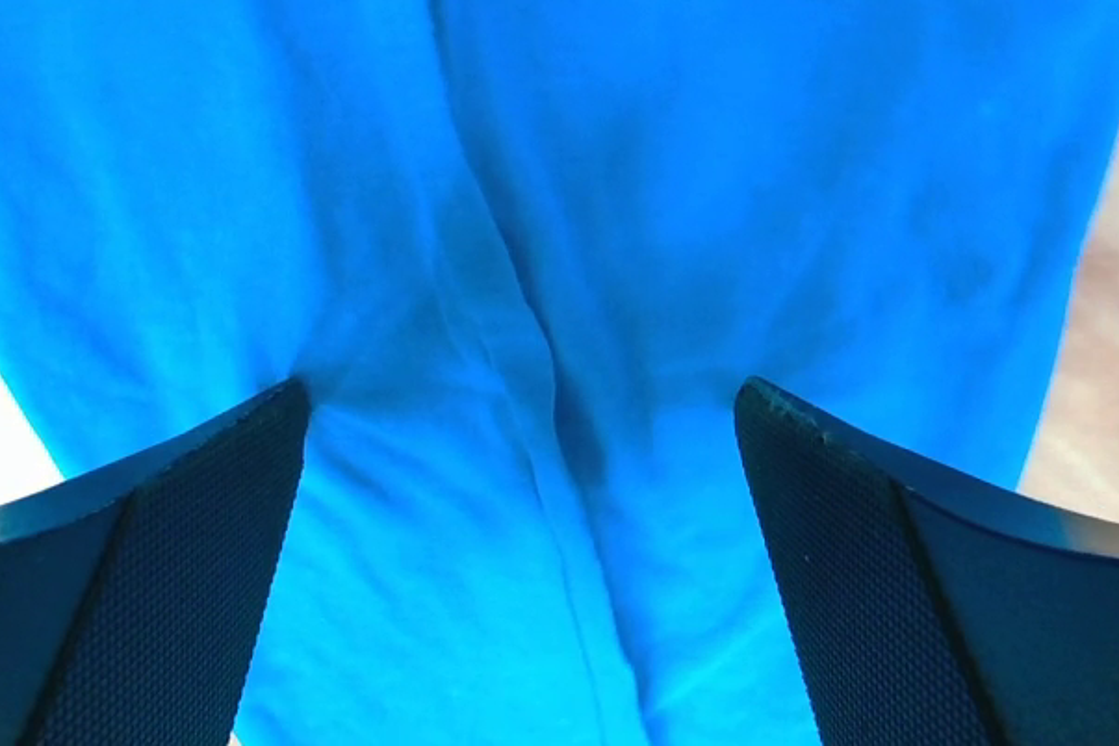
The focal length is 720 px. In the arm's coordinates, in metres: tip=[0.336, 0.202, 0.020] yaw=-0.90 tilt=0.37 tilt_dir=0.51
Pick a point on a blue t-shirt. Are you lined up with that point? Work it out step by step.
Blue t-shirt: pixel (524, 153)
Going straight down, the gripper lands at: (521, 395)
Error right in the image ≈ 0.001 m
Error up in the image ≈ 0.053 m
Image right, in the arm's axes = (cos(yaw), sin(yaw)) = (cos(-0.90), sin(-0.90)) = (0.622, -0.783)
Image up, in the arm's axes = (-sin(yaw), cos(yaw)) = (0.783, 0.622)
Move = error right × image right + error up × image up = 0.001 × (0.622, -0.783) + 0.053 × (0.783, 0.622) = (0.042, 0.032) m
Target = tip + move = (0.336, 0.202) + (0.042, 0.032) = (0.378, 0.234) m
Length of the move = √(0.042² + 0.032²) = 0.053 m
Lined up (within 0.02 m)? 0.053 ≥ 0.02, so no
